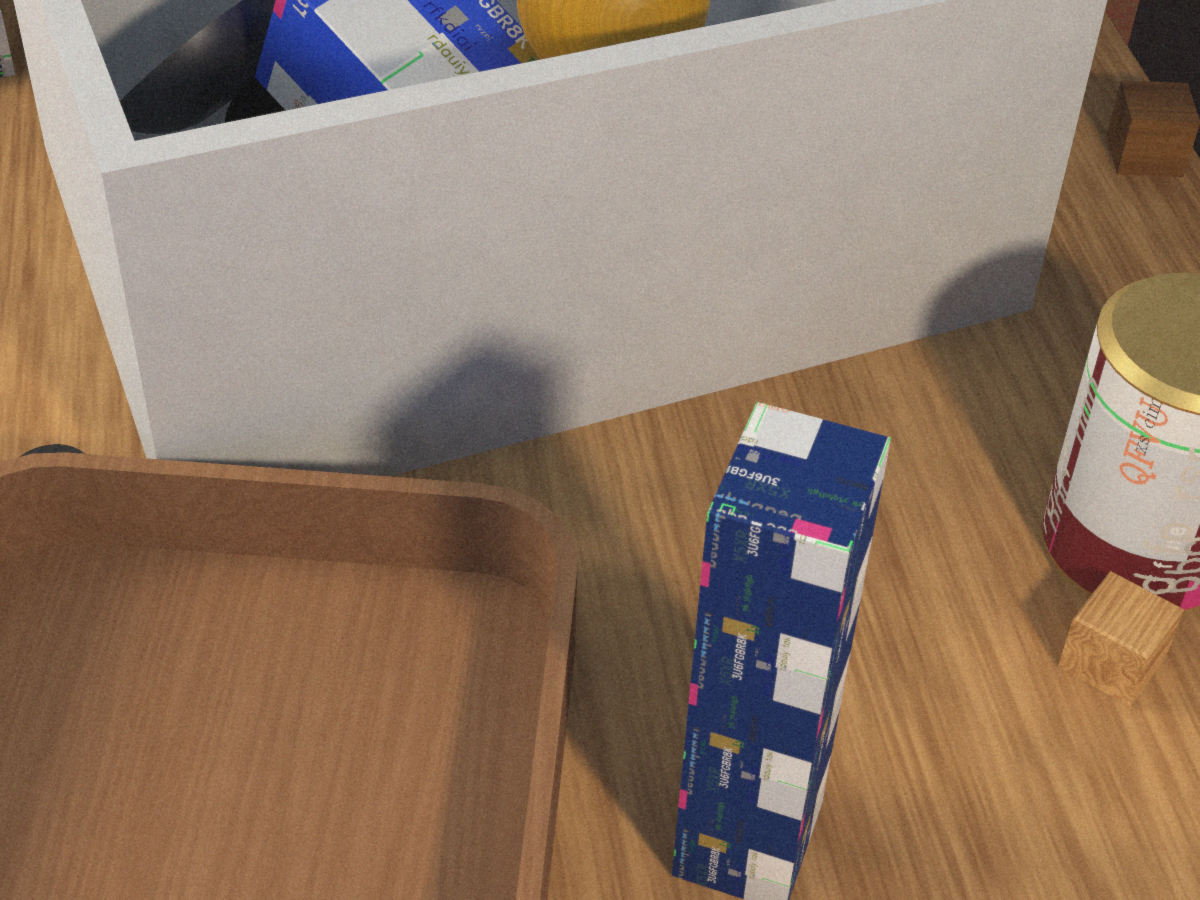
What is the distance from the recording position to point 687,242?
73.4 cm

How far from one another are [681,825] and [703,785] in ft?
0.083

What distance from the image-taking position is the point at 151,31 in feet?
2.845

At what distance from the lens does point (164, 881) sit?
0.623 m

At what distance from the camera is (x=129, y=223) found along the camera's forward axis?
632mm

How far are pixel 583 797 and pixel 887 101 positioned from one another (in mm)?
283

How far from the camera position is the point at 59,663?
685 mm

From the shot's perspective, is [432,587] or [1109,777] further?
[432,587]

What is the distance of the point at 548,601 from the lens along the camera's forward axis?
0.704 metres

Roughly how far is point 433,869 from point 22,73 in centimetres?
50.8

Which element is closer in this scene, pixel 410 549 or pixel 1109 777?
pixel 1109 777

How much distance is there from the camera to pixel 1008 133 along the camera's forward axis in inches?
29.94

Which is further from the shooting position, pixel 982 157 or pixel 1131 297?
pixel 982 157

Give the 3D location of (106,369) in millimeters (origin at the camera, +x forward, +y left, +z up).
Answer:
(798, 205, 33)

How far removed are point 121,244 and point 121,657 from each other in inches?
5.98

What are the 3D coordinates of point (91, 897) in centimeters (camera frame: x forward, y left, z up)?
(61.8, 16.4, -14.4)

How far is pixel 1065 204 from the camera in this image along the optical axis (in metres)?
0.895
